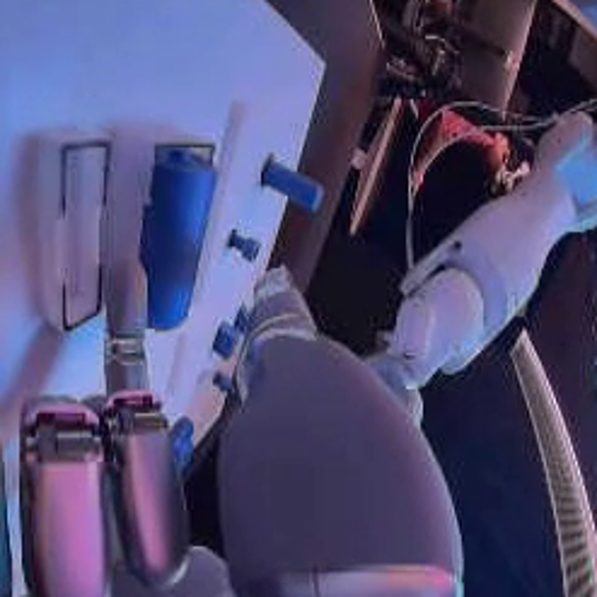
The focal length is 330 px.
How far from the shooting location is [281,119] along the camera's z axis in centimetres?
24.2

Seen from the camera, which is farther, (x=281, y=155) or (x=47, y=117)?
(x=281, y=155)

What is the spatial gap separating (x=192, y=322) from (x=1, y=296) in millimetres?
151

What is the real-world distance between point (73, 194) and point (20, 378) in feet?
0.208

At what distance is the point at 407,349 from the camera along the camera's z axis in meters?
0.365

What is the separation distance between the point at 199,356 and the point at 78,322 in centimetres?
16.4

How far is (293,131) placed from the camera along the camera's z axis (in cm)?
27.8

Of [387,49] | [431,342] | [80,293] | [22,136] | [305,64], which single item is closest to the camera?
[22,136]

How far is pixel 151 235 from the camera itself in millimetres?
115

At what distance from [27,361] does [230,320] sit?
0.209 metres

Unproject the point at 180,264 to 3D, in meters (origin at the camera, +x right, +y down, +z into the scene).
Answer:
(-0.046, -0.012, 0.123)

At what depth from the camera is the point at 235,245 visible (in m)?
0.221

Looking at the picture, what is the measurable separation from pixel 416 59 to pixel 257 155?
508mm

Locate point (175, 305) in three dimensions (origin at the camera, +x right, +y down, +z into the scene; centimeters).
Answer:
(-5.2, 0.2, 13.3)

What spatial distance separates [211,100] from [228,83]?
0.016 meters

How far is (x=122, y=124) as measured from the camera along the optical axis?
103mm

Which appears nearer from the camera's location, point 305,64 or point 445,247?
point 305,64

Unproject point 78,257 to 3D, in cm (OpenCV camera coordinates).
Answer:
(-7.2, -1.4, 9.1)

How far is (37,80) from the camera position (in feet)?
0.213

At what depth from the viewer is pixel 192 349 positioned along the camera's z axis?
0.797 ft

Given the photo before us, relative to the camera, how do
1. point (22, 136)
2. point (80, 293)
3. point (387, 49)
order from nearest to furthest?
point (22, 136)
point (80, 293)
point (387, 49)

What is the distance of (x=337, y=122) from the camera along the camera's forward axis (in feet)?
1.388

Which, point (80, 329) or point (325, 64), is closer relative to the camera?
point (80, 329)
